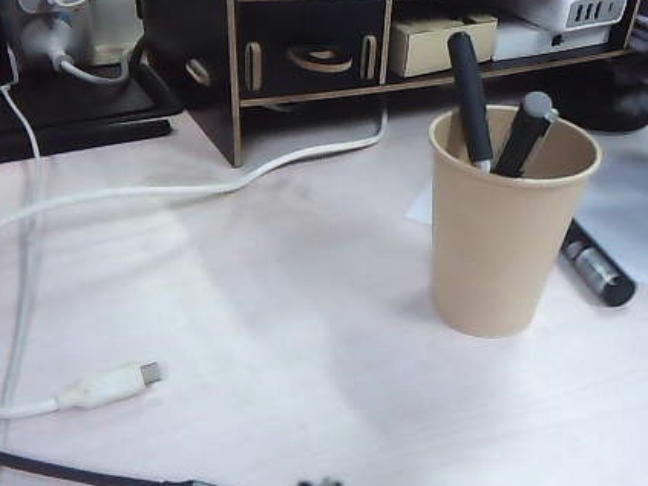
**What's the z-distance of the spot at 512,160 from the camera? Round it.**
27cm

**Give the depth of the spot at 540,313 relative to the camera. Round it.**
35cm

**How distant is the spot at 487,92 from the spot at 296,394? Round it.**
37cm

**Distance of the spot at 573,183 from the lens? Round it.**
27cm

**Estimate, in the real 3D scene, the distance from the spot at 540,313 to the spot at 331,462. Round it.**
14cm

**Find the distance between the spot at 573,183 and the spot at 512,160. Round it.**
3cm

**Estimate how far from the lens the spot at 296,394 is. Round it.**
30cm

